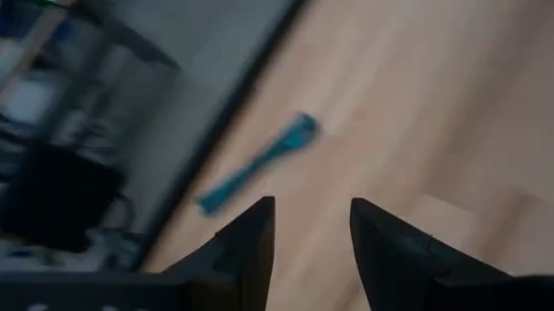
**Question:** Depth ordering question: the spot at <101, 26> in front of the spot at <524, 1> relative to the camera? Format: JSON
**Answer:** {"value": false}

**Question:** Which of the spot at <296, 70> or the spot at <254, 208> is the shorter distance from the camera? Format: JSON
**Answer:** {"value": "spot at <254, 208>"}

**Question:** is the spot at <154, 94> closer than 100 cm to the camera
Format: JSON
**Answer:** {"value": false}

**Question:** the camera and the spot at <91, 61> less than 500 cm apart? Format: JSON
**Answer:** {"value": true}

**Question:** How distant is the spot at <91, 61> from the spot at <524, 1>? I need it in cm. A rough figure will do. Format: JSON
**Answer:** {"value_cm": 277}

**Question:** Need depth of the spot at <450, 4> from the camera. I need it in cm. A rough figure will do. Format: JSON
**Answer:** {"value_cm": 30}

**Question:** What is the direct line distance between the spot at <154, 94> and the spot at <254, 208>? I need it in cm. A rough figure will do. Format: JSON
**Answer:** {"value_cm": 287}

